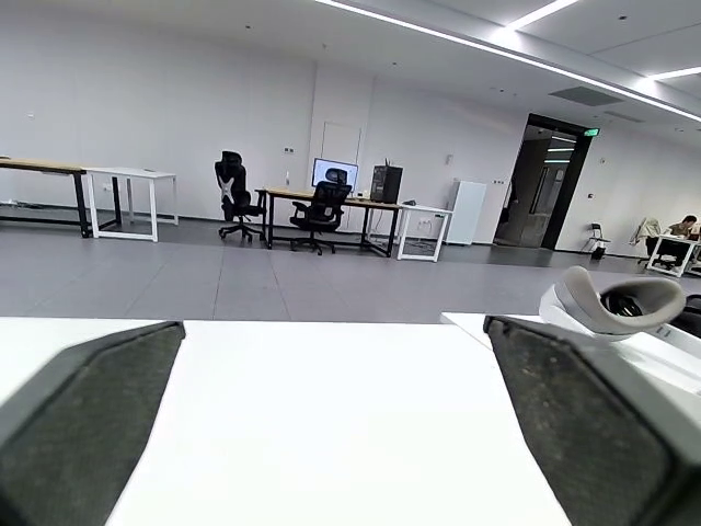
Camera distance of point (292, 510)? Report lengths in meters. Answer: ~0.208 meters
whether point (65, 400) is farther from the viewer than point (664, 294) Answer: no
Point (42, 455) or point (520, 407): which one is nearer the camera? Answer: point (42, 455)
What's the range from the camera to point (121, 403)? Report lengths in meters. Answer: ~0.071 meters
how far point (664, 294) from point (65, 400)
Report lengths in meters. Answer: ~0.510 meters
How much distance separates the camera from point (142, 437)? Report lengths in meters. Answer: ~0.079 meters
